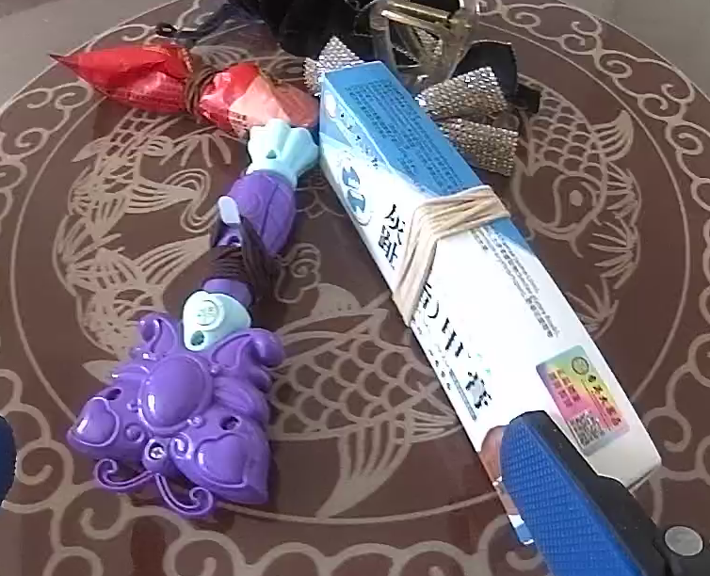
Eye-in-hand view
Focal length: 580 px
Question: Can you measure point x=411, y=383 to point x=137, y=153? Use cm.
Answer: 14.0 centimeters

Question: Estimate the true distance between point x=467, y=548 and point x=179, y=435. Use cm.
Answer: 7.9 centimeters

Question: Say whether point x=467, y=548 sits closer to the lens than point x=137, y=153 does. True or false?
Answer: true

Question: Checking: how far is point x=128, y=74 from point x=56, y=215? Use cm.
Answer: 6.5 centimeters

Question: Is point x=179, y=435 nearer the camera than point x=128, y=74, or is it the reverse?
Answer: point x=179, y=435

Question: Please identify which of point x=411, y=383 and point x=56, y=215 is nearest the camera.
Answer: point x=411, y=383

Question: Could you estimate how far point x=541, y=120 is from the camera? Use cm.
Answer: 22.3 centimeters

